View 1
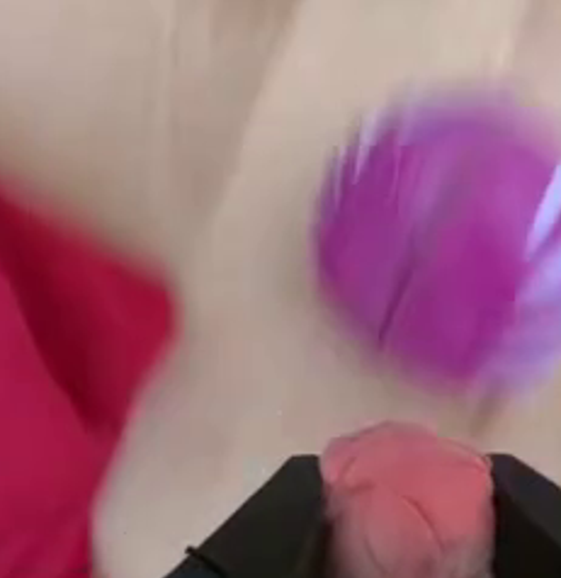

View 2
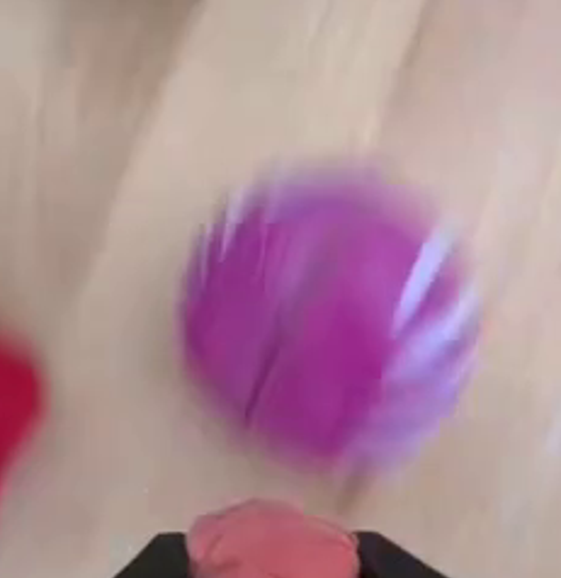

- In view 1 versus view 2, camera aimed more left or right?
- left
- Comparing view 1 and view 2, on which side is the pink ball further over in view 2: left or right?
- left
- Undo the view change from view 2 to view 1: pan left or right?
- right
